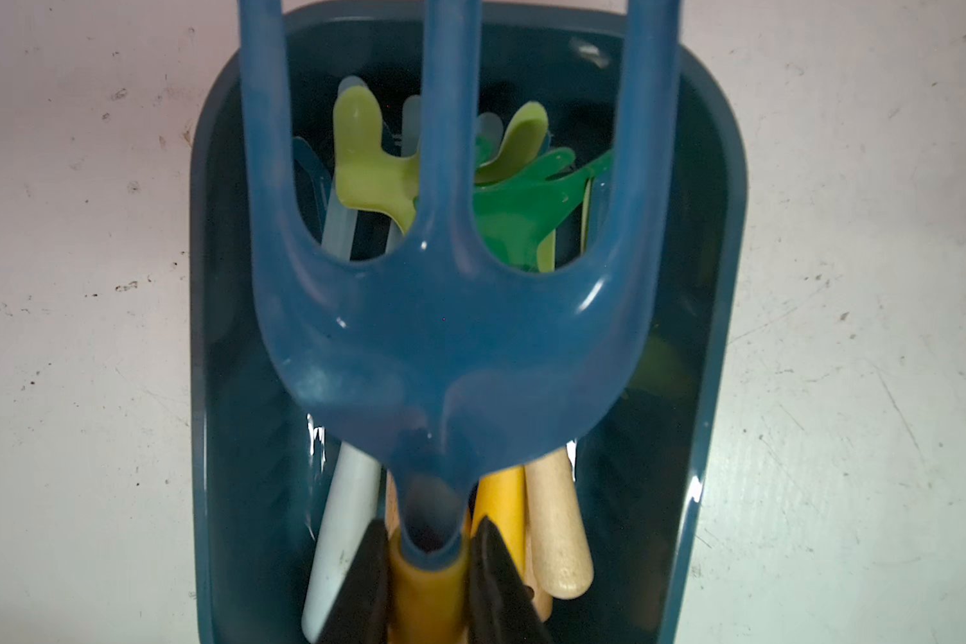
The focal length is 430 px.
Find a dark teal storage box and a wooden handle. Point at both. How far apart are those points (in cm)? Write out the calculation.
Dark teal storage box: pixel (550, 52), depth: about 12.7 cm
Wooden handle: pixel (559, 539), depth: about 15.7 cm
Difference in the image plane: about 15.0 cm
Depth difference = 15.7 - 12.7 = 3.0 cm
Total distance = sqrt(difference in the image plane^2 + depth difference^2) = sqrt(15.0^2 + 3.0^2) = 15.3 cm
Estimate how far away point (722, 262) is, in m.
0.122
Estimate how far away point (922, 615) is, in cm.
20.4
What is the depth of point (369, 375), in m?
0.086
